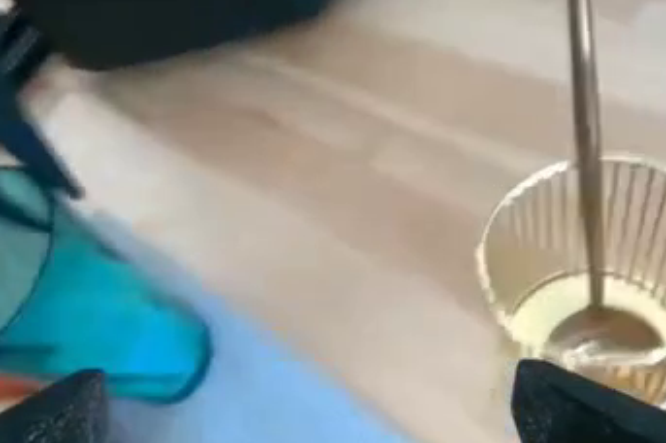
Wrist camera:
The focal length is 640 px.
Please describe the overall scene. The view looks down on a pale, wood-toned surface with a light blue area along the lower left. A ribbed clear container holding a metal utensil stands on the right, and a translucent teal container lies on the left. Dark objects are partly visible at the edges, and much of the image is blurred.
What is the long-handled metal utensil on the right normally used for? Stirring or scooping
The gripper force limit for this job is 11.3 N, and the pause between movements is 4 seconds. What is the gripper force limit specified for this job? The gripper force limit is 11.3 N.
If the gripper were to line up with the gold spoon at (581,102), would it shift left or right? Use a full sentence. To line up with the gold spoon at (581,102), the gripper must shift right.
Along the gripper's forward direction, how far do the fingertips have left to the gold spoon at (581,102)? Use a full sentence. The remaining forward travel before the fingers are even with the gold spoon at (581,102) is 11.3 centimeters.
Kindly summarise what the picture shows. The picture shows a ribbed clear container with a metal utensil in it and a translucent teal container on a light wood-toned surface.
